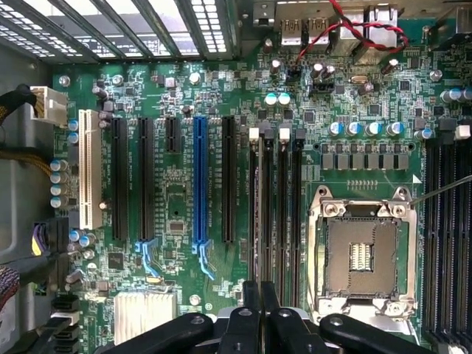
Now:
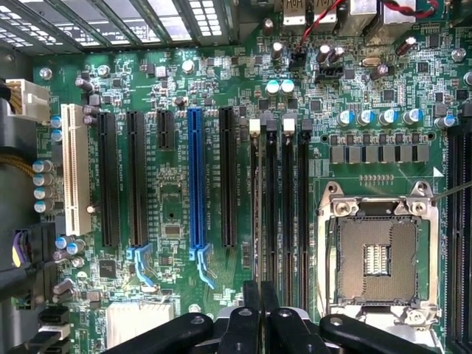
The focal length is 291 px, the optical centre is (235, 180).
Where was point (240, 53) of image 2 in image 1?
[242, 68]
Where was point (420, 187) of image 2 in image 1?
[400, 192]
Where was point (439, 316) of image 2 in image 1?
[416, 308]
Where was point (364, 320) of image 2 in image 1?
[349, 311]
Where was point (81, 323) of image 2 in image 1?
[90, 310]
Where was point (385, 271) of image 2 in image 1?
[368, 267]
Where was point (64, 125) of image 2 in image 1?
[81, 129]
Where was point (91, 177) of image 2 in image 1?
[103, 176]
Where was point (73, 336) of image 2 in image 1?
[82, 323]
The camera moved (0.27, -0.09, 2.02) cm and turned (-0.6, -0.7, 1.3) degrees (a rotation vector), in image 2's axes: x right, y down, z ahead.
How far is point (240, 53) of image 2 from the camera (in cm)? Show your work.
Same point in image 1: (242, 68)
Lens distortion: small
With the camera's turn undone = (242, 68) rotated by (0.6, 0.7, -1.3) degrees = (243, 64)
Disparity in y = 64 − 53 = 11 px
Pixels from centre = 64 − 180 = -116 px
Depth = (focal length × move down − pixels from centre × move ahead) ÷ disparity = (291 × (-0.09) − (-116) × 2.02) ÷ 11 = (-26.19 − (-234.32)) ÷ 11 = 208.13 ÷ 11 = 18.9 cm
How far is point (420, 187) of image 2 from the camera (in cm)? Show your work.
Same point in image 1: (400, 192)
Lens distortion: small
With the camera's turn undone = (400, 192) rotated by (0.6, 0.7, -1.3) degrees = (405, 185)
Disparity in x = 405 − 420 = -15 px
Pixels from centre = 405 − 235 = 170 px
Depth = (focal length × move right − pixels from centre × move ahead) ÷ disparity = (291 × 0.27 − 170 × 2.02) ÷ (-15) = (78.57 − 343.4) ÷ (-15) = -264.83 ÷ (-15) = 17.7 cm
